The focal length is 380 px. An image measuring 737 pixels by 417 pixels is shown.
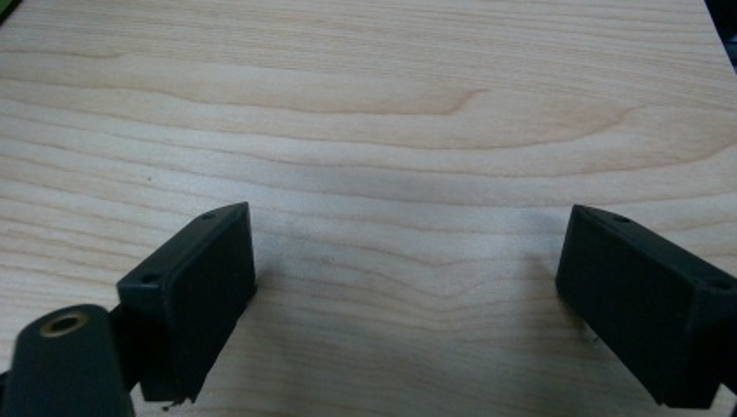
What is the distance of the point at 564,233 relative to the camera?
4.20 inches

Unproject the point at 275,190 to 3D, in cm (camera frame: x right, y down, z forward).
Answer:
(-2.8, -0.5, 11.4)

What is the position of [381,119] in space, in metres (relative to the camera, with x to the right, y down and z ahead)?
(0.005, -0.030, 0.127)

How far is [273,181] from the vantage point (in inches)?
4.55

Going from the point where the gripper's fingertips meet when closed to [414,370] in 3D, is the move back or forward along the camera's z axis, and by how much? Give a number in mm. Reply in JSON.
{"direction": "back", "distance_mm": 22}

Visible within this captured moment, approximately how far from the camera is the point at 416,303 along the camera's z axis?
3.86 inches

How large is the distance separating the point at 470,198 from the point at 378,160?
30 millimetres

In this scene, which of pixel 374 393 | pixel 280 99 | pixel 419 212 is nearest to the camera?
pixel 374 393

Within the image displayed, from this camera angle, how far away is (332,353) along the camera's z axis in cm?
9.2

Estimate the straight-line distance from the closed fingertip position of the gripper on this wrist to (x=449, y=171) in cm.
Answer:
2.5

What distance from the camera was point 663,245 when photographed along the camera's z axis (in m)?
0.068

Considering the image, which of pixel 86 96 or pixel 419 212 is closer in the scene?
pixel 419 212

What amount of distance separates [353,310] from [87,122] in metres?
0.111

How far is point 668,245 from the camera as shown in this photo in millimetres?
68

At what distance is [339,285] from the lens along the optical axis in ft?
0.329

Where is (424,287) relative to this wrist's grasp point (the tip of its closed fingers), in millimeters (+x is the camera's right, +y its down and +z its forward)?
(6, 14, -13)

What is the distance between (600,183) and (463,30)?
78 mm

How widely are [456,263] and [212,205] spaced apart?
0.072 m

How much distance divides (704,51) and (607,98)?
4.9cm

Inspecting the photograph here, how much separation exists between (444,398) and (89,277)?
0.098m

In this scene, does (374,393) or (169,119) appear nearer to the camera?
(374,393)

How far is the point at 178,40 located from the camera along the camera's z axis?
0.145 m

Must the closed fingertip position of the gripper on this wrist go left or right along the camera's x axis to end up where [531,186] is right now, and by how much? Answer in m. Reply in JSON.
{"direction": "right", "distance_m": 0.040}

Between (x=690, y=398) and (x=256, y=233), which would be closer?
(x=690, y=398)

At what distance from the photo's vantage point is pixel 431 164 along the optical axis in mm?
118

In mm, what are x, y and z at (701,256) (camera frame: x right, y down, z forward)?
(92, 13, 103)

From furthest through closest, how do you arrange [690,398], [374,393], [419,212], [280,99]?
[280,99] > [419,212] > [374,393] > [690,398]
